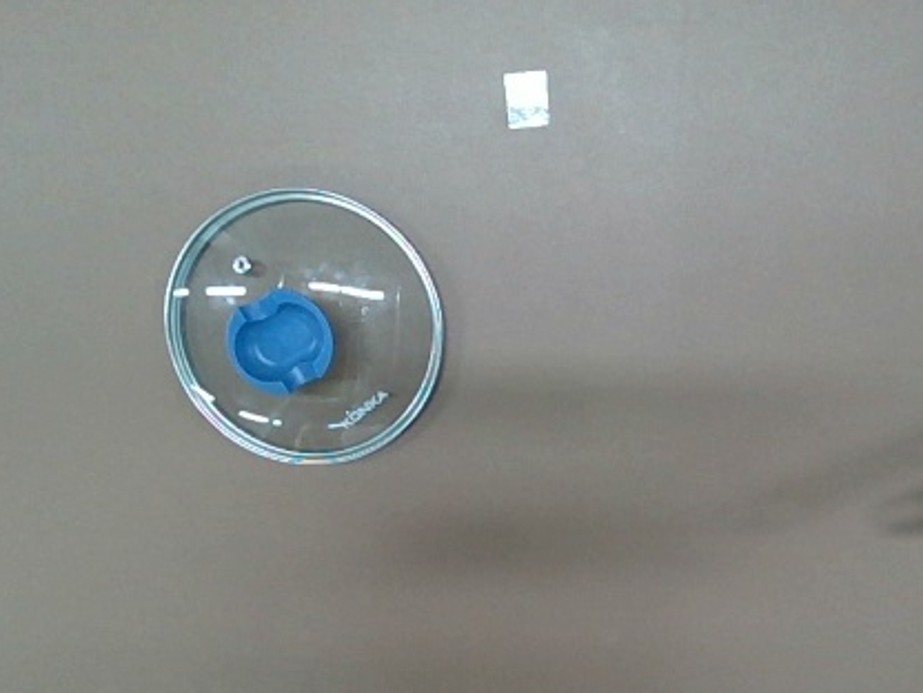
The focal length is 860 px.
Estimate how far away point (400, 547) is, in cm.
57.6
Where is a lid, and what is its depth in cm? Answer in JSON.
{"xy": [300, 298], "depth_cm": 48.6}
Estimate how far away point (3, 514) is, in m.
0.57
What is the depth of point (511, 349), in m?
0.54
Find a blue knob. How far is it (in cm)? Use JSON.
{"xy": [280, 336], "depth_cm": 49.2}
